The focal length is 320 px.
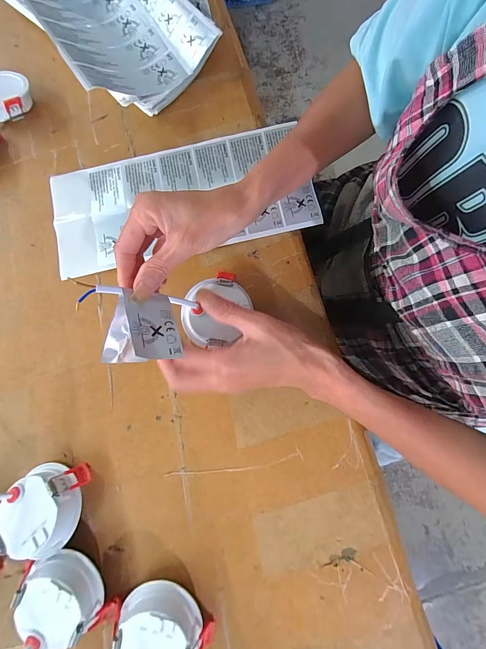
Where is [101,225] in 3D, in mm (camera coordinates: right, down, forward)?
(-157, -115, 343)

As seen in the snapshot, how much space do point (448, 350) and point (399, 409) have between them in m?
0.07

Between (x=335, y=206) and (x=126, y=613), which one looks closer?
(x=126, y=613)

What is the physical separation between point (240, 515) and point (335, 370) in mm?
168

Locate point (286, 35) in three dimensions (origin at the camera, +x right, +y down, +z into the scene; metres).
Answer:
(0.191, -1.273, 1.193)

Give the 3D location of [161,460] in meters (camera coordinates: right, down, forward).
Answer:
(-0.079, 0.125, 0.341)

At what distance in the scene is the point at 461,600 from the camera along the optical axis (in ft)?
3.65

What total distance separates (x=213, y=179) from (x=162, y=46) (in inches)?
6.85

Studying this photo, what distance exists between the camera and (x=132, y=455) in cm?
34.2

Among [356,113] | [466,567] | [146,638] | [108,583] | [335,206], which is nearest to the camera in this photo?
[356,113]

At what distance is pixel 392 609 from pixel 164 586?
20.1 centimetres

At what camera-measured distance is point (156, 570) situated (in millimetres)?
336

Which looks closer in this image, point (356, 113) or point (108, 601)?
point (356, 113)

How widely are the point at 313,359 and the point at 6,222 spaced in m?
0.37

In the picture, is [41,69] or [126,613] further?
[41,69]

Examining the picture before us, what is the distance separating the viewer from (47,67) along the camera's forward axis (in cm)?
36.7

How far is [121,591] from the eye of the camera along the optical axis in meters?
0.34

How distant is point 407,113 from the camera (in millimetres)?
206

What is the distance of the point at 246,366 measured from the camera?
263 millimetres

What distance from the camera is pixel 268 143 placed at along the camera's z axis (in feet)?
1.12

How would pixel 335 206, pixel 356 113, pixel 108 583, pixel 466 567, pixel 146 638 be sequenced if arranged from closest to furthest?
pixel 356 113, pixel 146 638, pixel 108 583, pixel 335 206, pixel 466 567

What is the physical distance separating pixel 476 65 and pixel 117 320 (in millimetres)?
285

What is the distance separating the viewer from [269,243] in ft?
1.12
